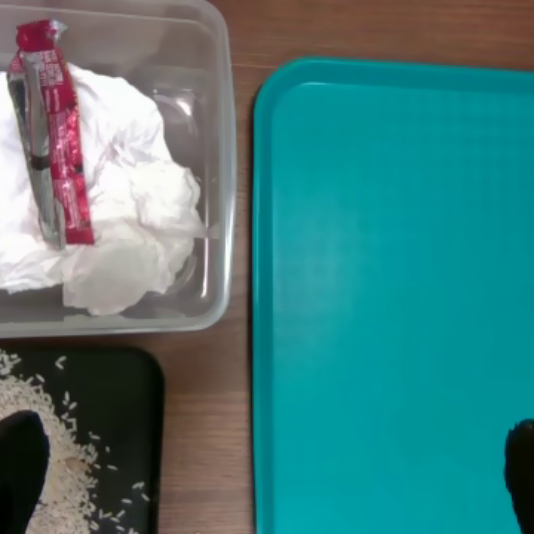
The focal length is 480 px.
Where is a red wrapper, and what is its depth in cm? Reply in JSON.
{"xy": [54, 126], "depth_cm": 27.2}
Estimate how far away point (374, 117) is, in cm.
39.1
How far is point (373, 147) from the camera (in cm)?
39.0
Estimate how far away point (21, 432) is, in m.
0.086
